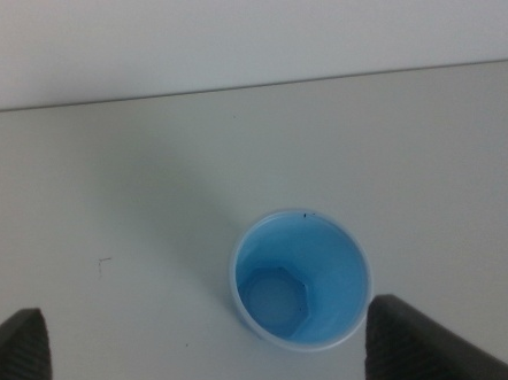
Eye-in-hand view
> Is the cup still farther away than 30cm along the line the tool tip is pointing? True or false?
False
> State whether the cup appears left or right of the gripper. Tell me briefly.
Relative to the gripper, the cup is on the right.
